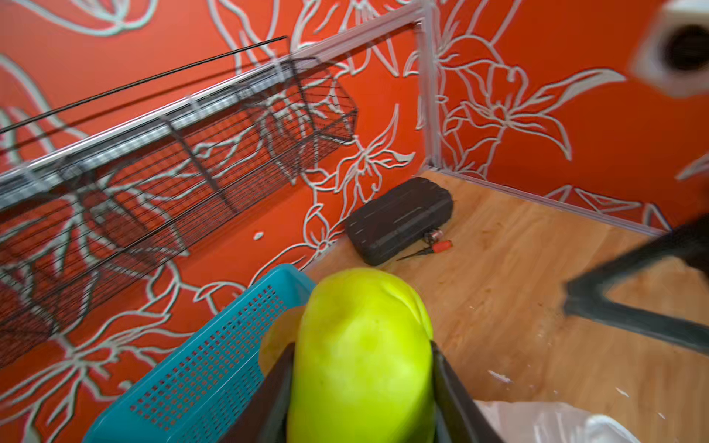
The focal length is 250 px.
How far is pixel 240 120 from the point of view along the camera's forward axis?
0.436 meters

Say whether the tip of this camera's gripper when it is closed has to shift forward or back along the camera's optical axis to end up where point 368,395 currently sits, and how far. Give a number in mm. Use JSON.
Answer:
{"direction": "back", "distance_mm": 23}

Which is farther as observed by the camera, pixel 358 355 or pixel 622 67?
pixel 622 67

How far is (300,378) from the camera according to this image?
77mm

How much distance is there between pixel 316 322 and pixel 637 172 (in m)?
0.693

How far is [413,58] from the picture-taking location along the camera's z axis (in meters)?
0.659

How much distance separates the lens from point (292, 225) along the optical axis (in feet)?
1.918

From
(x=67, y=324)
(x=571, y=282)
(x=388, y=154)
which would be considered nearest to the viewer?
(x=571, y=282)

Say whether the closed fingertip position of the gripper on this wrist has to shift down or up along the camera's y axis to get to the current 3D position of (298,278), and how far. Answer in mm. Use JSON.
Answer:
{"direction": "down", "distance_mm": 61}

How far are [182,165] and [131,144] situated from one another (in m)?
0.073

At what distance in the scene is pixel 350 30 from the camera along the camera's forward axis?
500mm

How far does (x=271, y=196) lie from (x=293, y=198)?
53mm

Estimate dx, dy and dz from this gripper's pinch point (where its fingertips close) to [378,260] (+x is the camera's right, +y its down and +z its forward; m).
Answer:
(0.040, 0.045, 0.448)

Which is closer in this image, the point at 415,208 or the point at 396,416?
the point at 396,416

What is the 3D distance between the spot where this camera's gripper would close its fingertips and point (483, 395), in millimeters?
362

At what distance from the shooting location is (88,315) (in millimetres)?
396

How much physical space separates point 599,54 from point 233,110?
646 millimetres

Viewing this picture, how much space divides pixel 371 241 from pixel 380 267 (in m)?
0.068

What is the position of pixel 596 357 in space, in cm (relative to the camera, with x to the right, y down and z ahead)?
(33.0, 18.9, 34.7)

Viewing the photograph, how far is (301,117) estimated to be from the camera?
0.507m

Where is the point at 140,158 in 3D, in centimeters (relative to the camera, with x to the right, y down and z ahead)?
(-32.3, -7.4, 36.5)

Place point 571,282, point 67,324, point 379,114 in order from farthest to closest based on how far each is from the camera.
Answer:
1. point 379,114
2. point 67,324
3. point 571,282

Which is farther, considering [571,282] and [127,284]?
[127,284]

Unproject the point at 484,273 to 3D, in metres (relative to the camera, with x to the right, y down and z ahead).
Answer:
(0.240, 0.110, 0.482)

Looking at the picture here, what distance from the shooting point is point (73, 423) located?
424 millimetres

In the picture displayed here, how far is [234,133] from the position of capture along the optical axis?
0.439 m

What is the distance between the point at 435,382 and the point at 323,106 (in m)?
0.539
